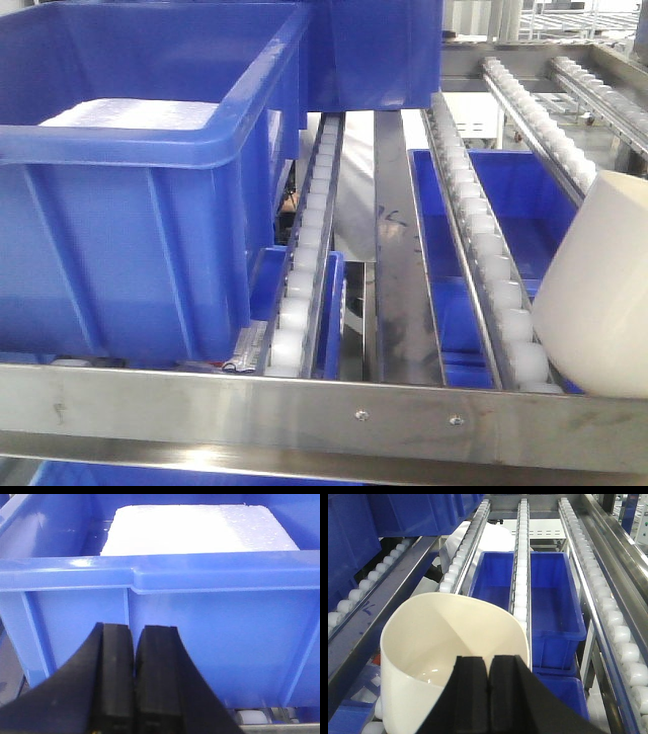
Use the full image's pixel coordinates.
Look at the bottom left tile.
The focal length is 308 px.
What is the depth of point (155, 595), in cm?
20.7
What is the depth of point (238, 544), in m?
0.390
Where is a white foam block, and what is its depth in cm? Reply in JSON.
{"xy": [197, 530], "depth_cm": 42.5}
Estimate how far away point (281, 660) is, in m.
0.249
